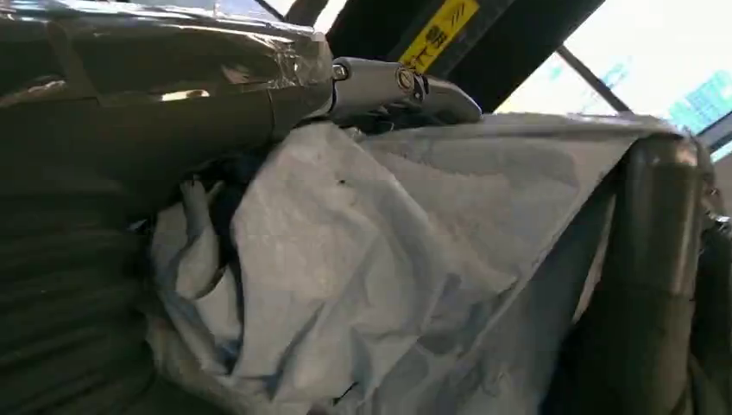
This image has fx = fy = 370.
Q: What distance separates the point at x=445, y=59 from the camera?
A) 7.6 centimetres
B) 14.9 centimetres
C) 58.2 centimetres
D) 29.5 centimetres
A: D
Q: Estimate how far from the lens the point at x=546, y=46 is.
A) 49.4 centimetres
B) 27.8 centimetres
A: B
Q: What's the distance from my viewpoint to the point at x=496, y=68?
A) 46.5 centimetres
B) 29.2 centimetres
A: B
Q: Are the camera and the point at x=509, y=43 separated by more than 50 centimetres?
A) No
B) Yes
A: A
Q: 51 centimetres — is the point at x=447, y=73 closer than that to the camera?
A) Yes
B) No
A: A
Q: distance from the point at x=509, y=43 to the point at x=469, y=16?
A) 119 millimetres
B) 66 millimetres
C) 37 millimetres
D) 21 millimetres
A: C
